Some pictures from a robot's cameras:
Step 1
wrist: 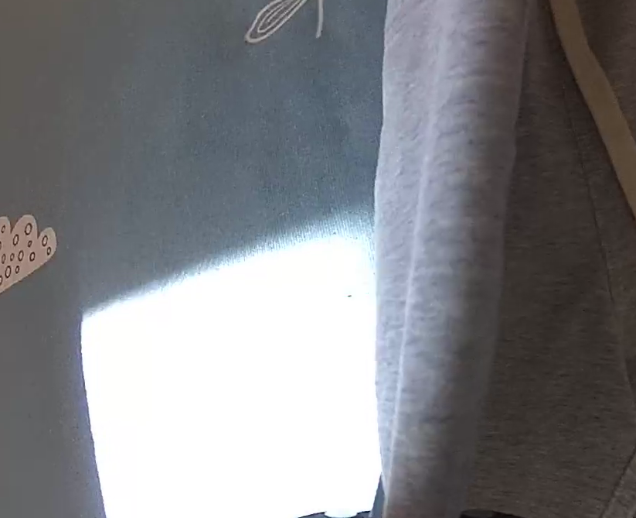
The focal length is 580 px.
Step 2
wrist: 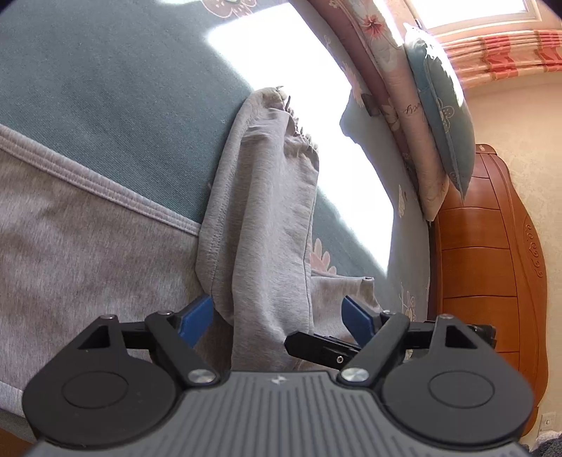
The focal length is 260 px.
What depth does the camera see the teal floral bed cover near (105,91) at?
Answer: Maybe 15.1 cm.
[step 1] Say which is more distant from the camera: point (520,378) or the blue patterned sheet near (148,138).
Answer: The blue patterned sheet near (148,138) is further.
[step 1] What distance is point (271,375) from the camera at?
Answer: About 27.5 cm.
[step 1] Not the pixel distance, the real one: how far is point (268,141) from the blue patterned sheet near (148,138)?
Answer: Straight line: 9.7 cm.
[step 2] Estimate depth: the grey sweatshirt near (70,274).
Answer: The grey sweatshirt near (70,274) sits about 12.7 cm away.
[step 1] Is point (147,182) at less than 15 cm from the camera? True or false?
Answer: False.
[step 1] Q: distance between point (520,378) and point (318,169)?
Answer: 14.0 cm or so.
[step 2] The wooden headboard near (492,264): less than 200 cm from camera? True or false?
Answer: True.
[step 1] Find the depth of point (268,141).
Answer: That's 30.7 cm.
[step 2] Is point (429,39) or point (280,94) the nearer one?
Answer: Looks like point (280,94).
